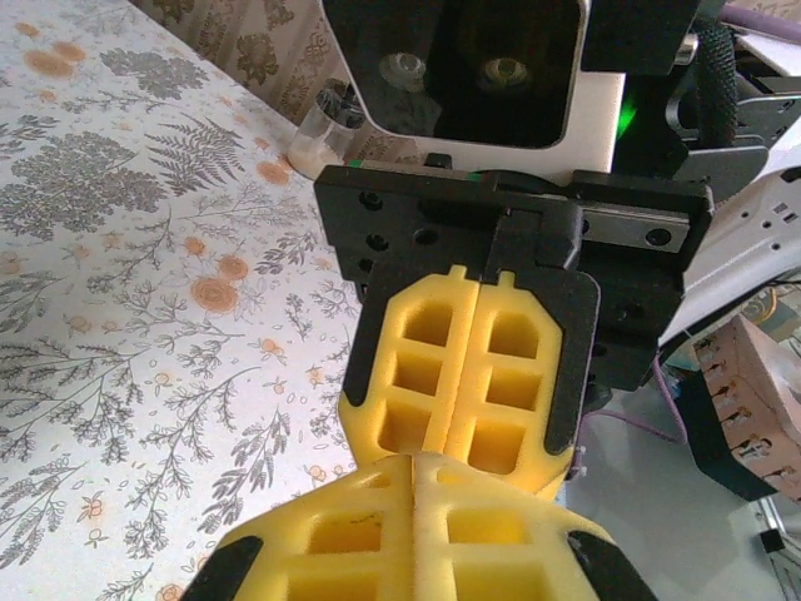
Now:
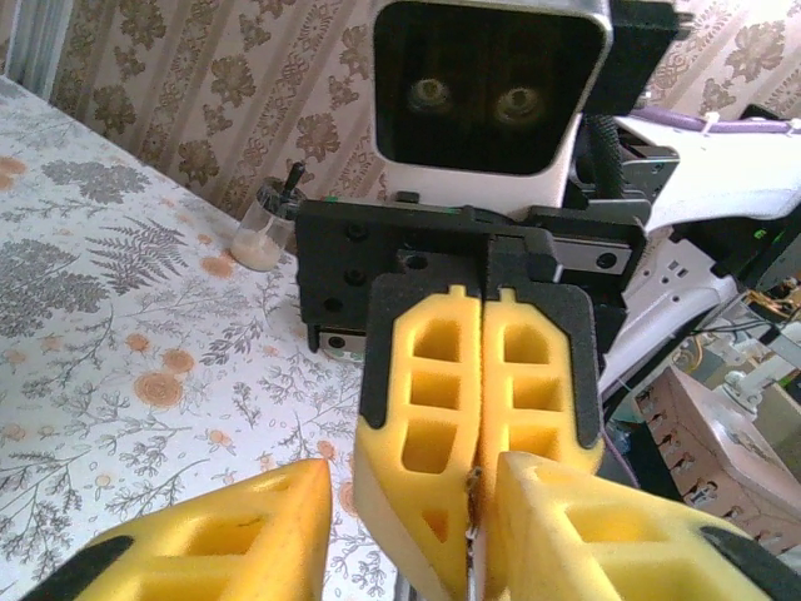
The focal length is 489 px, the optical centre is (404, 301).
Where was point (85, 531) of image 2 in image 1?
[147, 425]
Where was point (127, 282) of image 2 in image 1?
[184, 183]
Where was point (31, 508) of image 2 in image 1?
[98, 398]
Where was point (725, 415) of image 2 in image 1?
[790, 371]
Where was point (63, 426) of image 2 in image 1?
[124, 323]
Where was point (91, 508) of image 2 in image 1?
[152, 403]
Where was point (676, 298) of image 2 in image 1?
[776, 246]
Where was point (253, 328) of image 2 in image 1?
[307, 240]
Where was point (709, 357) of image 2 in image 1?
[781, 309]
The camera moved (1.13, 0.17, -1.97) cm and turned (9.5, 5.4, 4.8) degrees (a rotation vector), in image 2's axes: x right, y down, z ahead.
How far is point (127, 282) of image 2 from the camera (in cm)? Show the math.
Same point in image 1: (184, 183)
Lens distortion: small
Without the rotation = (184, 183) rotated by (-9.5, -5.4, -4.8) degrees = (126, 284)
Parallax in y = 284 - 282 = 2 px, too small to triangulate
Estimated depth: about 49.9 cm
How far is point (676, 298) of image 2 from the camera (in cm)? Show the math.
Same point in image 1: (776, 246)
Lens distortion: small
Without the rotation = (776, 246) rotated by (-9.5, -5.4, -4.8) degrees = (703, 301)
Parallax in x = 703 - 676 = 27 px
Pixels from centre = 703 - 404 = 299 px
Depth = (focal length * move right - pixels from centre * move ahead) / parallax = (489 * 1.13 - 299 * (-1.97)) / 27 = (552.57 - (-589.03)) / 27 = 1141.6 / 27 = 42.3 cm
